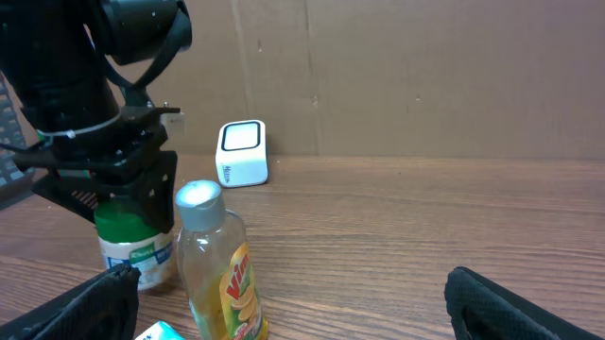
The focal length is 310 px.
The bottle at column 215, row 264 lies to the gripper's left.
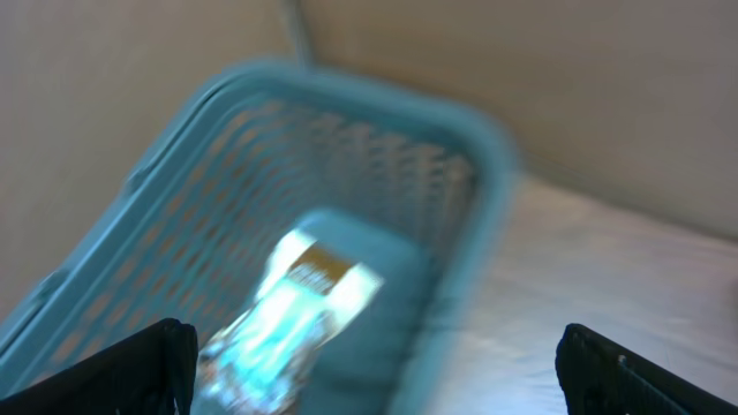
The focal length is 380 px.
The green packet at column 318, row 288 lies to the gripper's left.
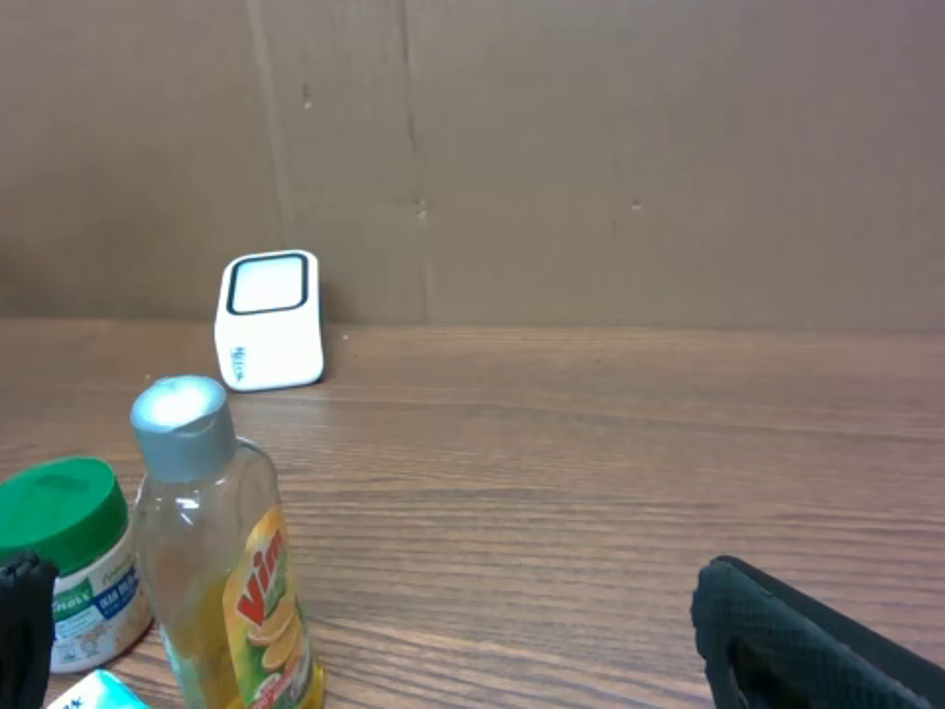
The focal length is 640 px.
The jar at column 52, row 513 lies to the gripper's left.
